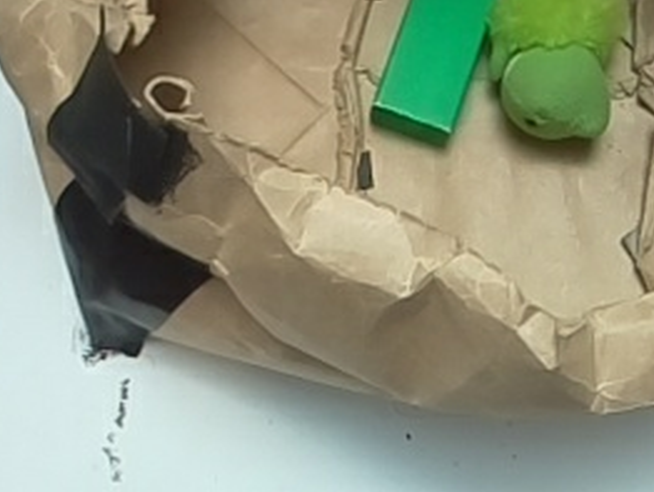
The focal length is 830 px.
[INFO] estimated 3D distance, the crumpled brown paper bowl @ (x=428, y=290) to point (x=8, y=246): 18.5 centimetres.
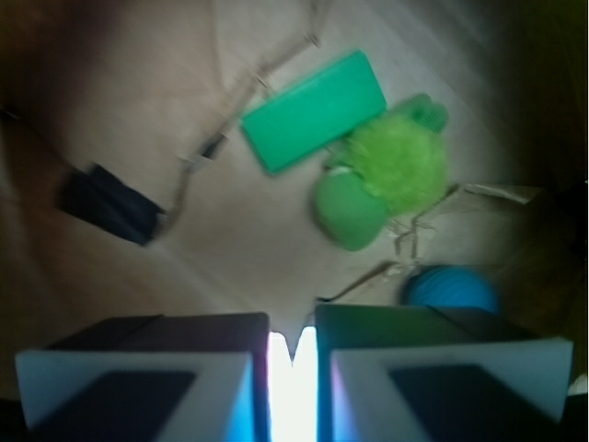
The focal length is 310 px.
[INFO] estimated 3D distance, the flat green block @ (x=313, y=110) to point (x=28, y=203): 15.8 centimetres.
